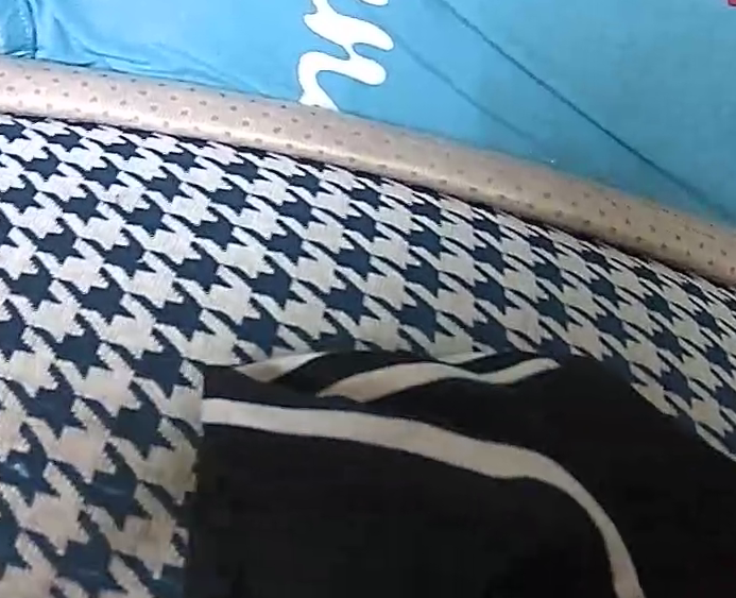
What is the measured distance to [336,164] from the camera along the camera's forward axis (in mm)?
337

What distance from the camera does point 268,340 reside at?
0.821 feet

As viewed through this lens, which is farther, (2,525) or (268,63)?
(268,63)

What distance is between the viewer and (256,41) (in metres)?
0.344

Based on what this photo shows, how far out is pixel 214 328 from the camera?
24.9 cm

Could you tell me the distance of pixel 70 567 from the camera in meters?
0.182

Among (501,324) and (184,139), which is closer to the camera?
(501,324)

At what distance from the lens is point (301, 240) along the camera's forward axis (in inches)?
11.43

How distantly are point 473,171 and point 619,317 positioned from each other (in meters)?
0.093

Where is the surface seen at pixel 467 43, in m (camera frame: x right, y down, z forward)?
(0.048, -0.117, 0.347)

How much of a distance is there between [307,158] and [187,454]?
0.536 feet

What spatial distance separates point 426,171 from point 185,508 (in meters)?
0.193

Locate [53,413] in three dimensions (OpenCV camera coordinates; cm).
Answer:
(-9.0, 3.2, 21.3)

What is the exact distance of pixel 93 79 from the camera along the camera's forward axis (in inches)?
12.90

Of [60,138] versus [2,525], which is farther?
[60,138]

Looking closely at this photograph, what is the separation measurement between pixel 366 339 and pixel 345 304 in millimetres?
17

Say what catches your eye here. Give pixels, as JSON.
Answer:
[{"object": "black garment", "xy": [426, 494]}]

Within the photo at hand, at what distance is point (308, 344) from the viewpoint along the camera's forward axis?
0.253m
